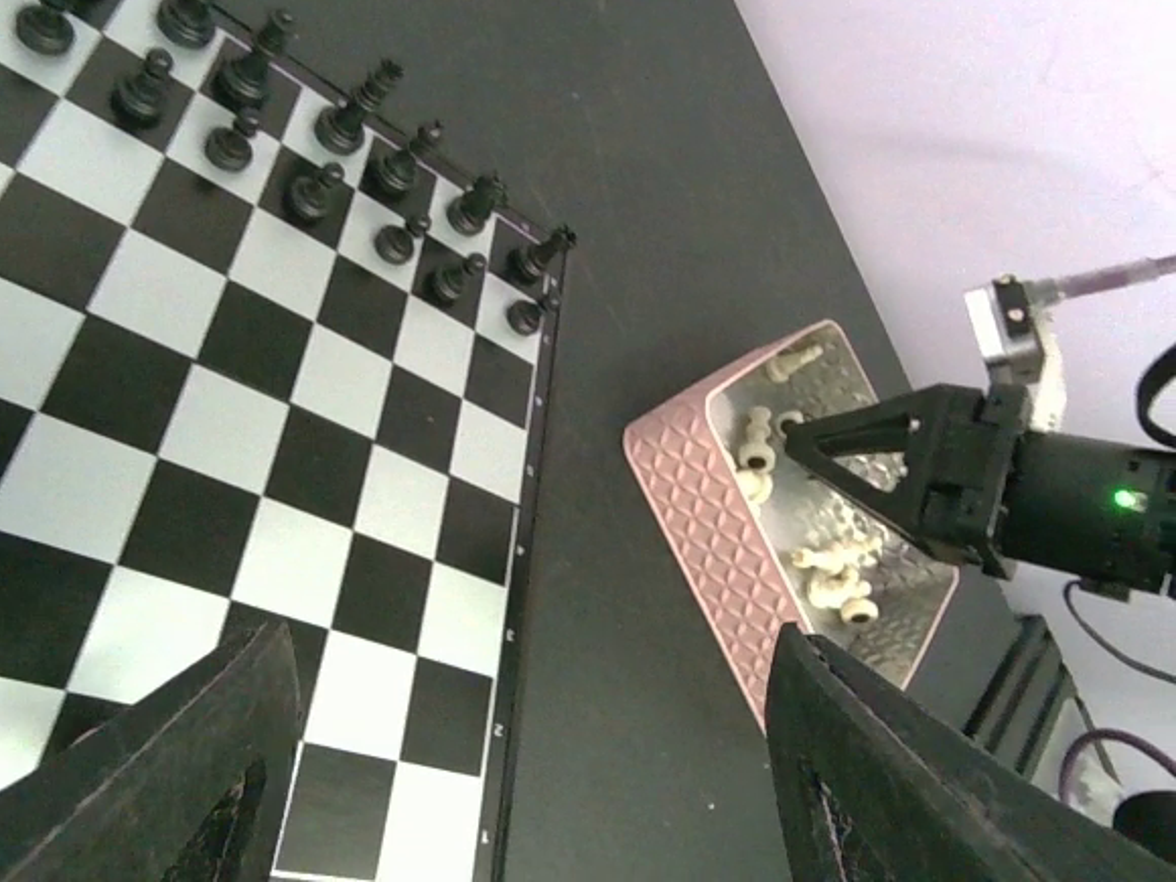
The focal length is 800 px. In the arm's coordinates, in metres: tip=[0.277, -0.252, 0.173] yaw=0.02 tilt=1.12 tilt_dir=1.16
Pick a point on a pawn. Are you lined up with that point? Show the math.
Pawn: at (43, 25)
Where the gripper would land if lowered vertically: (151, 755)
Gap right in the image ≈ -0.080 m
Gap up in the image ≈ 0.193 m
Image right, in the arm's axes = (cos(yaw), sin(yaw)) = (cos(0.02), sin(0.02)) = (1.000, 0.020)
Image up, in the arm's axes = (-sin(yaw), cos(yaw)) = (-0.020, 1.000)
Move = gap right · image right + gap up · image up = -0.080 · (1.000, 0.020) + 0.193 · (-0.020, 1.000) = (-0.084, 0.191) m
New position = tip + move = (0.277, -0.252) + (-0.084, 0.191) = (0.193, -0.061) m
Distance to move = √((-0.084)² + 0.191²) = 0.209 m
Lined up (within 0.02 m)? 0.209 ≥ 0.02, so no
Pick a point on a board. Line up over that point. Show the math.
Board: at (177, 424)
Where the gripper would land if lowered vertically: (151, 755)
Gap right in the image ≈ -0.013 m, after correcting for the viewing angle (in raw pixels, the point is right of the landing spot)
Gap up in the image ≈ 0.085 m
Image right, in the arm's axes = (cos(yaw), sin(yaw)) = (cos(0.02), sin(0.02)) = (1.000, 0.020)
Image up, in the arm's axes = (-sin(yaw), cos(yaw)) = (-0.020, 1.000)
Move = gap right · image right + gap up · image up = -0.013 · (1.000, 0.020) + 0.085 · (-0.020, 1.000) = (-0.015, 0.085) m
New position = tip + move = (0.277, -0.252) + (-0.015, 0.085) = (0.262, -0.167) m
Distance to move = √((-0.015)² + 0.085²) = 0.086 m
Lined up before the move (within 0.02 m)? 0.086 ≥ 0.02, so no
